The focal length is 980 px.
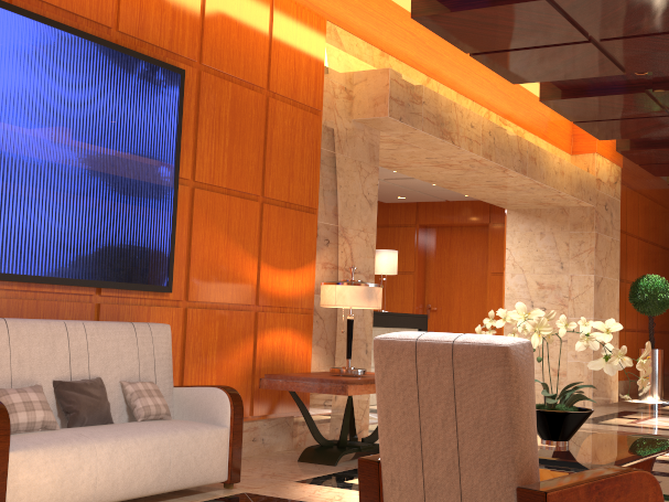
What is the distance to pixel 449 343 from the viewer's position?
2.75 metres

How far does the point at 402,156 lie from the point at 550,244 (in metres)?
4.44

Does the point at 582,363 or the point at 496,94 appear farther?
the point at 582,363

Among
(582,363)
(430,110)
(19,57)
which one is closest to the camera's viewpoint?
(19,57)

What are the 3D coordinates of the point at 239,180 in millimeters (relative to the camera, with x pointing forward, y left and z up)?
(6957, 674, 503)

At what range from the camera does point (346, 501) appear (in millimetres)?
5467

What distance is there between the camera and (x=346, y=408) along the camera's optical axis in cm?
682

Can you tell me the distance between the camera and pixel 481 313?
16.0 m

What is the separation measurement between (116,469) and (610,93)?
6.42 metres

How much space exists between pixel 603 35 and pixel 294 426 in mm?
3864

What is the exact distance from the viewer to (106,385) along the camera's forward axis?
5383 millimetres

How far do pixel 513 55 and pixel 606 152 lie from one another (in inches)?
246

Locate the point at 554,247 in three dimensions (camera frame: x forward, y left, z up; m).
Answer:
(13.72, -3.11, 0.05)

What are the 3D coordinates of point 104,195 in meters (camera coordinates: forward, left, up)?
(5.74, 1.35, 0.32)

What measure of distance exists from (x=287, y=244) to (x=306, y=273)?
36 cm

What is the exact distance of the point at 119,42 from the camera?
5.92 meters

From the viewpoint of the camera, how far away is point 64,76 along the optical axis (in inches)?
216

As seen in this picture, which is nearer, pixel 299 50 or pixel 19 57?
pixel 19 57

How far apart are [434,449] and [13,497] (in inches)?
91.8

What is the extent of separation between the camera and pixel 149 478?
5049 millimetres

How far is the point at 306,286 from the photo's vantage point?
7.72m

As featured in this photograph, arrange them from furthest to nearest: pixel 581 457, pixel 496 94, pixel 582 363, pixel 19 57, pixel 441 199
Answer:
pixel 441 199
pixel 582 363
pixel 496 94
pixel 19 57
pixel 581 457
